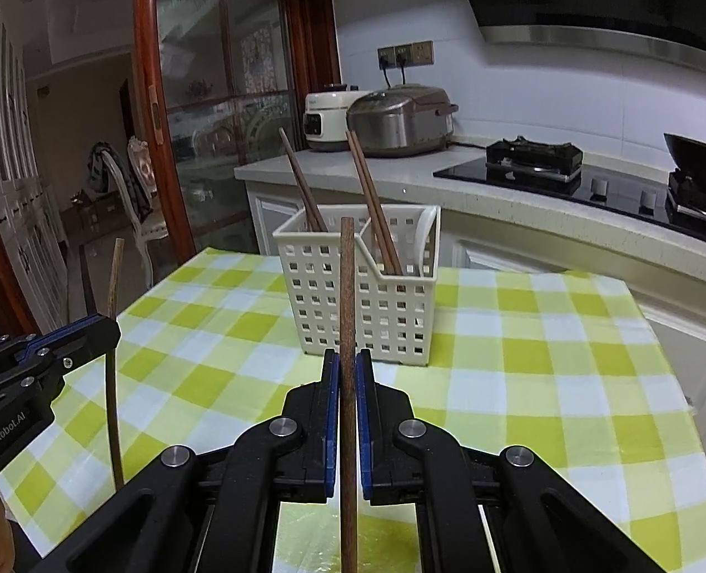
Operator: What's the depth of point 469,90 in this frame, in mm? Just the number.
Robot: 1006
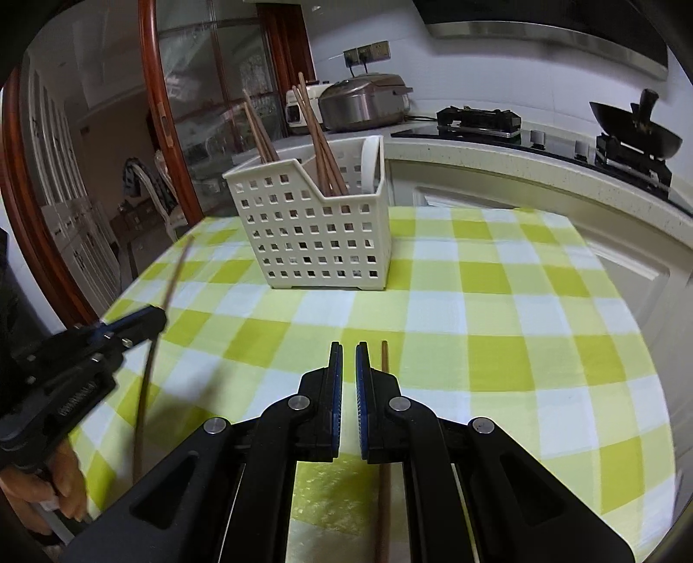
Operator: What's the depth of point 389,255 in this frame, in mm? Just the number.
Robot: 309
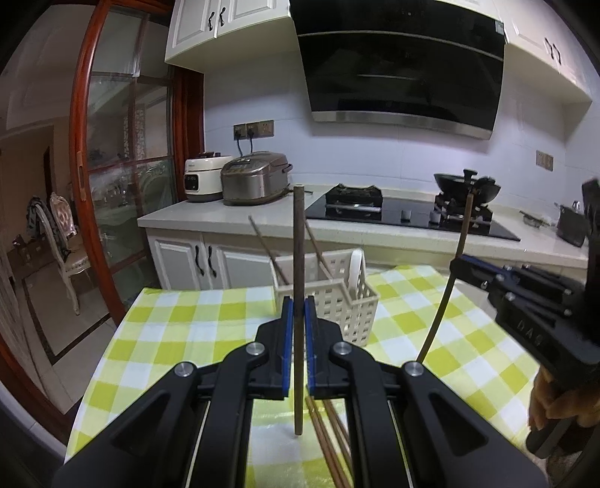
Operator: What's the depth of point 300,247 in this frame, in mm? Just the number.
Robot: 113
